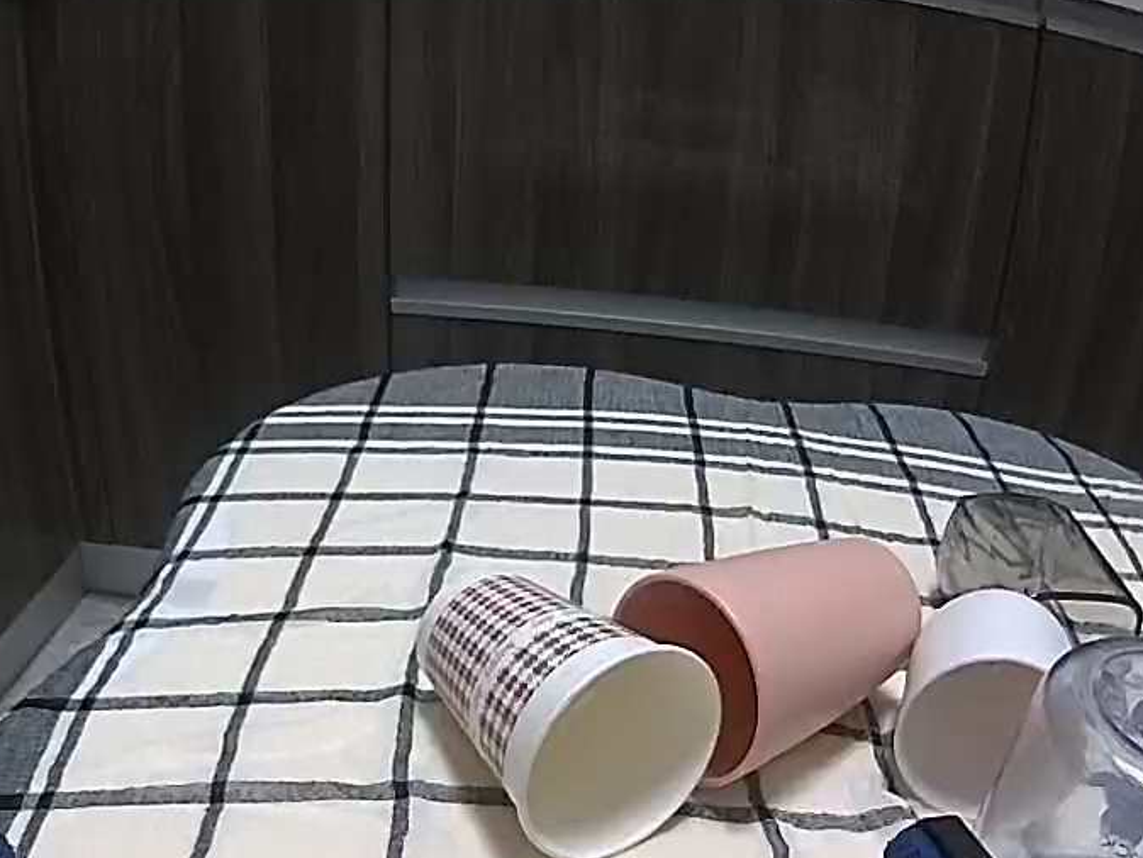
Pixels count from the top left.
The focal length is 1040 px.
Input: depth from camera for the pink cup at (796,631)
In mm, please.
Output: 325 millimetres
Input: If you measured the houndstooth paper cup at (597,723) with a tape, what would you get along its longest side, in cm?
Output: 9.8 centimetres
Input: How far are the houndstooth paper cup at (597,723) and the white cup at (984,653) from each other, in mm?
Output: 132 millimetres
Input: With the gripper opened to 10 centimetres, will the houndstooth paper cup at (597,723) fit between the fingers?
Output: Yep
